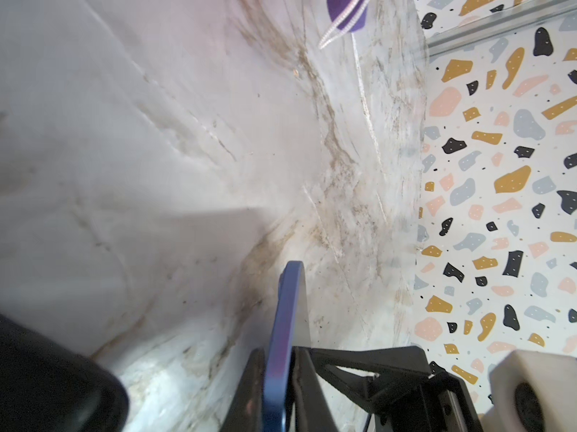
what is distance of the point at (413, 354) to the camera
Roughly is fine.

~7 in

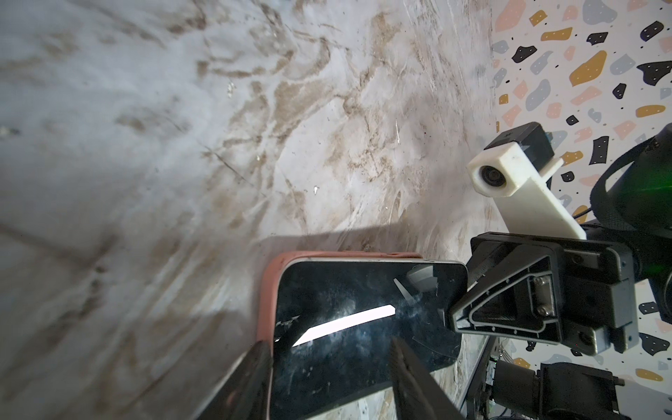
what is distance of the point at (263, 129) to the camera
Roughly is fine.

~4 in

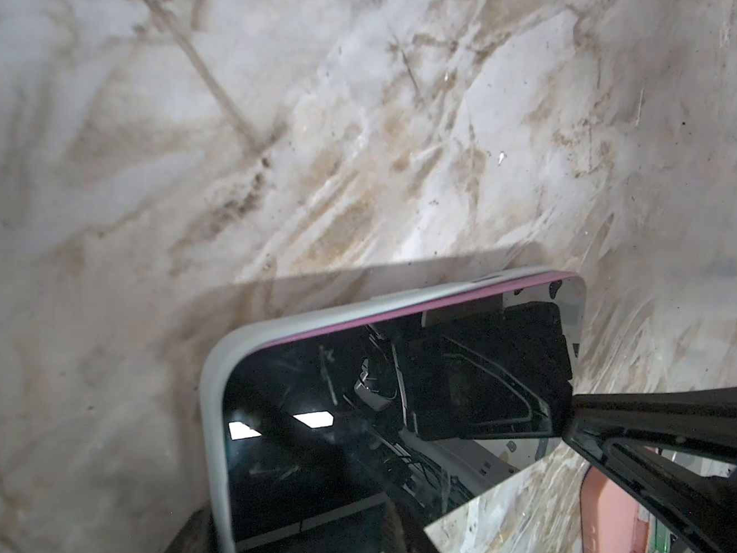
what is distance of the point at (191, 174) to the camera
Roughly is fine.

~3 in

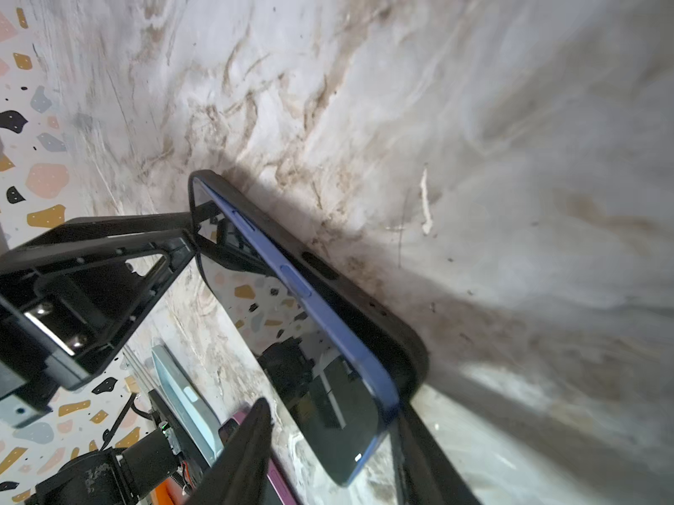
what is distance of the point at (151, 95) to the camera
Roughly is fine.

~8 in

